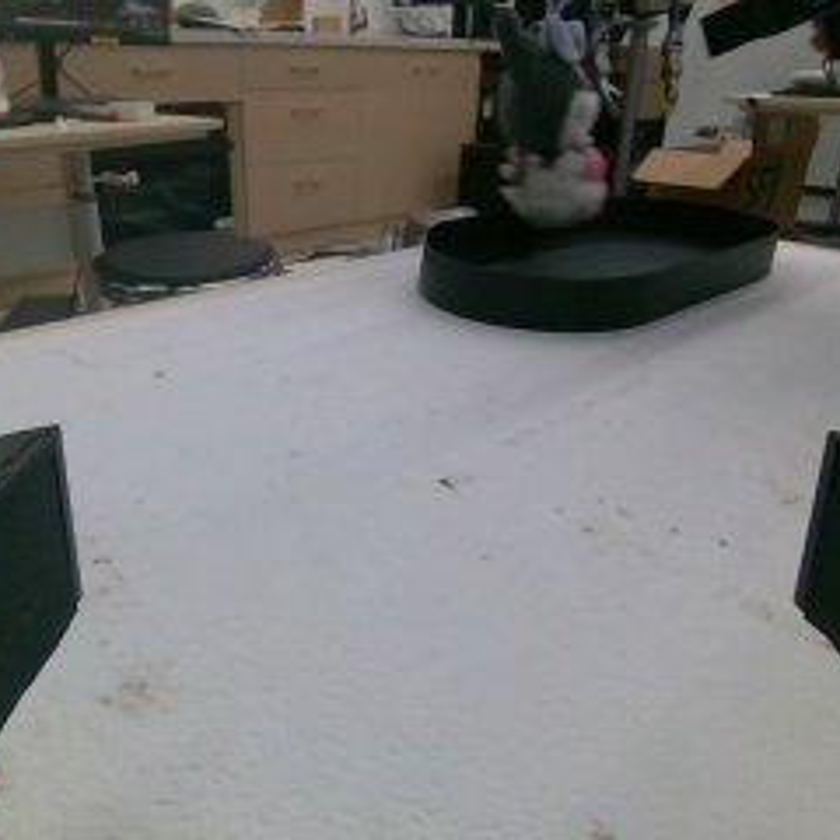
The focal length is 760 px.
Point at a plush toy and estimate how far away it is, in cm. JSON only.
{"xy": [554, 169], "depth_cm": 53.0}
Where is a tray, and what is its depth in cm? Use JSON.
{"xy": [614, 285], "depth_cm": 40.1}
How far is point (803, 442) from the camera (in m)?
0.296
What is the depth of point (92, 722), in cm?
16.9
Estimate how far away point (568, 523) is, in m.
0.244
